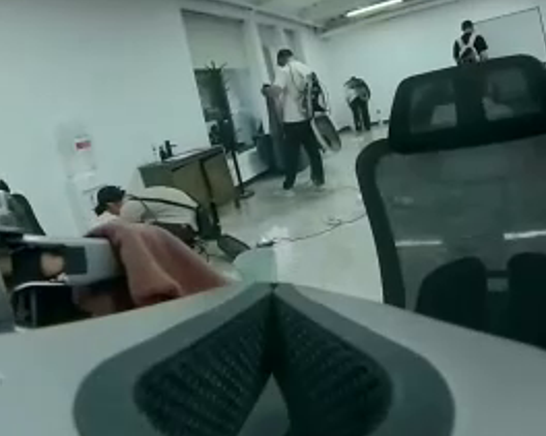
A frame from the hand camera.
**distance from the surface at <197, 38> to the surface at <453, 137>, in metres? Roughly is fine.**
4.2

**Figure out whether the surface at <327, 63> or the surface at <453, 137> is nearer the camera.**
surface at <453, 137>

**Is the surface at <197, 38> farther from the camera than the surface at <147, 275>, or is it the other way around?**
surface at <197, 38>

**Of the surface at <437, 3> and the surface at <154, 112>, which has the smaller depth?**
surface at <154, 112>

**what is distance of the surface at <532, 32> to the camera
Give it in metres. Roughly is fine.**
3.4

